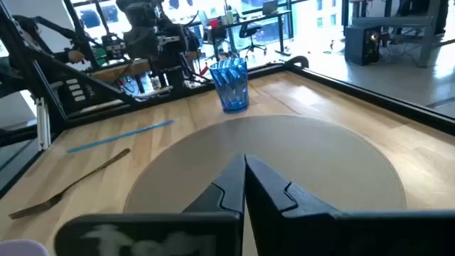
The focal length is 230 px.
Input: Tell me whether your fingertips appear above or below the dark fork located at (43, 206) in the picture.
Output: The fingertips appear above the dark fork located at (43, 206) in the picture.
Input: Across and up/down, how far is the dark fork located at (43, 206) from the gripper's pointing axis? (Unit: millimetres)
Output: Shift 305 mm left and 195 mm down.
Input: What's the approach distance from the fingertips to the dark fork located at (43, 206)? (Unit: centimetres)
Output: 20.1 cm more.
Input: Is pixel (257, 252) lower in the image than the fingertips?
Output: Yes.
